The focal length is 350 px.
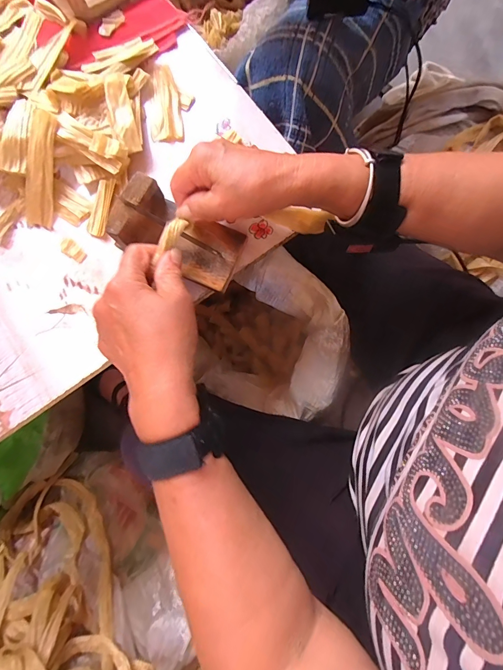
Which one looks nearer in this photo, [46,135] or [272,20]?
[46,135]

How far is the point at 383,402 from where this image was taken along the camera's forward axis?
0.373 meters

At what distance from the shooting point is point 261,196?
0.257 meters

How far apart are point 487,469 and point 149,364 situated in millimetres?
210

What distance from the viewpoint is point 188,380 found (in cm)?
25.8

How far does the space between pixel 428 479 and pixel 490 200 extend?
0.206m

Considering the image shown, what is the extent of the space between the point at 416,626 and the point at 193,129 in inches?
16.67

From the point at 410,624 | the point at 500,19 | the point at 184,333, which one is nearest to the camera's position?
the point at 410,624

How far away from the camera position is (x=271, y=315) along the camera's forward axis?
21.19 inches

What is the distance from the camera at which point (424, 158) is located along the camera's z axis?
0.256 meters

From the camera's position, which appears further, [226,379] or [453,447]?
[226,379]

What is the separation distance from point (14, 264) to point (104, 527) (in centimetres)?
47.4

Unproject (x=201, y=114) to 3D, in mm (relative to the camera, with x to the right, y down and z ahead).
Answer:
(-54, -242, 354)

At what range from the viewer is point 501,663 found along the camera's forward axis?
5.68 inches

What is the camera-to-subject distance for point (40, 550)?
27.35 inches

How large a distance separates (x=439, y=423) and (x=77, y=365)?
299 millimetres

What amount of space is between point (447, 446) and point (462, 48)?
3.830 feet

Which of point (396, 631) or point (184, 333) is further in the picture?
point (184, 333)

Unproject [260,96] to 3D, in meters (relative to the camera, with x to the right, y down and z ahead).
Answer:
(0.011, -0.296, 0.396)

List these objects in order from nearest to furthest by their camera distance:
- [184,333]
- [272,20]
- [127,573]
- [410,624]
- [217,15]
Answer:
[410,624]
[184,333]
[272,20]
[217,15]
[127,573]

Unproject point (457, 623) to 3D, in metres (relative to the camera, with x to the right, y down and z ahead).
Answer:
(0.089, 0.123, 0.164)

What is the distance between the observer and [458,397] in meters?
0.218

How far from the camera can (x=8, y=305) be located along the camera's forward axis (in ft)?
1.105
